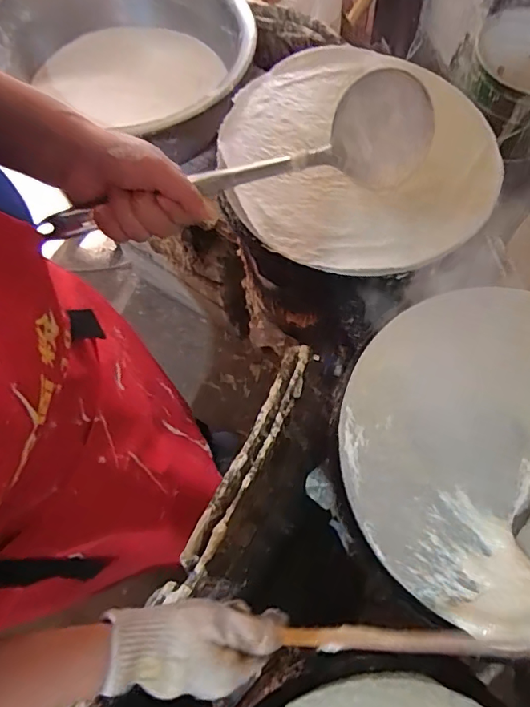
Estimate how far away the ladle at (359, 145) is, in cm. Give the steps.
Opposite edges: (46, 239), (413, 75)
Real size: about 33.9 cm
Apparent size = sqrt((413 - 46)^2 + (239 - 75)^2) = 402 px
Focal length: about 490 px
Distance from the camera = focal length * real size / apparent size = 490 * 33.9 / 402 = 41.3 cm
